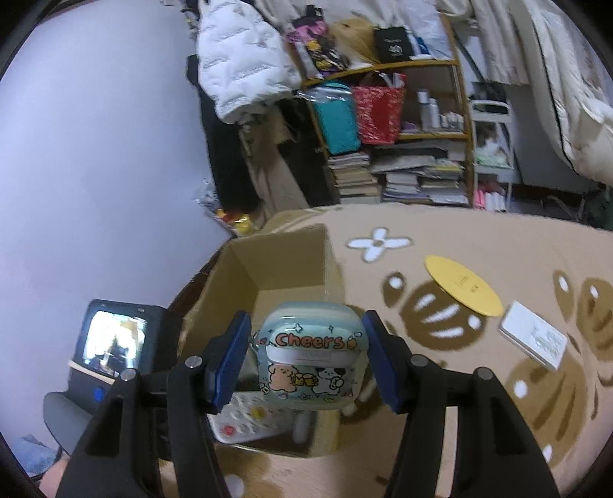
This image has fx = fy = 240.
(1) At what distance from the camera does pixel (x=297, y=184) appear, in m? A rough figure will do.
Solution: 1.11 meters
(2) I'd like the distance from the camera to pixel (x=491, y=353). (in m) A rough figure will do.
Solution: 0.19 meters
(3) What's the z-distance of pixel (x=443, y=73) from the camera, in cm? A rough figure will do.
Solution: 72 centimeters
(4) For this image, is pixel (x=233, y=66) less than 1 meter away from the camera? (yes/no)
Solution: Yes
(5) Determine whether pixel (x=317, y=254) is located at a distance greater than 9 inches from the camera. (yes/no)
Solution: Yes
